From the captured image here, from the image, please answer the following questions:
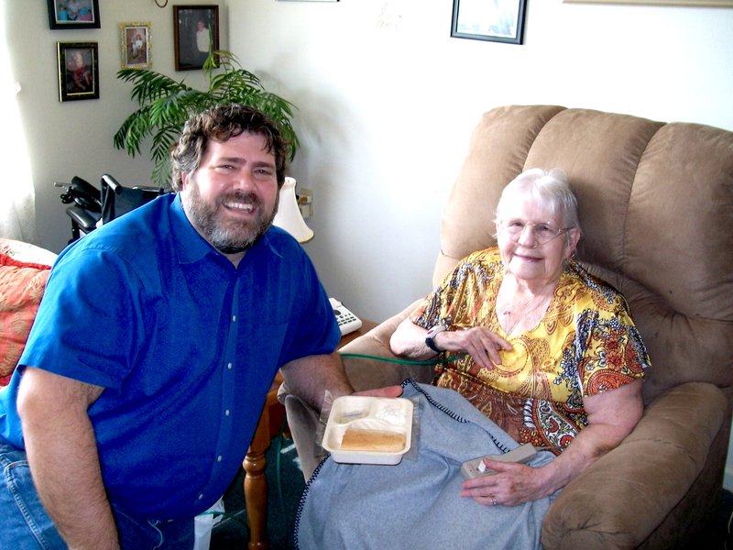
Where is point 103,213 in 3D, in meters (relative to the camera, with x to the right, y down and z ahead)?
(-0.86, -0.20, 2.30)

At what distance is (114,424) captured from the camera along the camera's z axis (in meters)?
1.30

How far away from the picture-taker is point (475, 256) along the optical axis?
6.16 feet

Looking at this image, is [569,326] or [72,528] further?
[569,326]

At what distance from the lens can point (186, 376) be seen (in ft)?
4.40

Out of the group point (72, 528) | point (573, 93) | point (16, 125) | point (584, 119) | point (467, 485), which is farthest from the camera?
point (16, 125)

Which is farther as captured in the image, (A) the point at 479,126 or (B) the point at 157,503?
(A) the point at 479,126

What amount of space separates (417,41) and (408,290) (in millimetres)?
967

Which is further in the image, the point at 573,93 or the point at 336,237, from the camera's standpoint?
the point at 336,237

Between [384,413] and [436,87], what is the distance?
1.45 m

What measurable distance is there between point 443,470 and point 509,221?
0.61 metres

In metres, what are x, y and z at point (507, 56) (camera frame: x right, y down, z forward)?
(0.47, -0.73, 2.35)

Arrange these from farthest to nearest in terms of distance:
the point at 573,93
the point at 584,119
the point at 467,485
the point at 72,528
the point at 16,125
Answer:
the point at 16,125, the point at 573,93, the point at 584,119, the point at 467,485, the point at 72,528

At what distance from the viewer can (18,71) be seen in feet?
8.95

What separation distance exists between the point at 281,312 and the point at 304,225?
0.74 m

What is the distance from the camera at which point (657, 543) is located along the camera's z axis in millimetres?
1533

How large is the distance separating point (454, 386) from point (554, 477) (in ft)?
1.27

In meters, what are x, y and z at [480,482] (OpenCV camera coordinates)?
(0.23, 0.42, 1.44)

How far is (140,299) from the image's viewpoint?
126 centimetres

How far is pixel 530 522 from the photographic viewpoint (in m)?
1.41

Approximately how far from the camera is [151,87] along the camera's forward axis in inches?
116

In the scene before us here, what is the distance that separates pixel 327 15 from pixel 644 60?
1.31 meters

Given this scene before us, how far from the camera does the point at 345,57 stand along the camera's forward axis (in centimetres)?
283
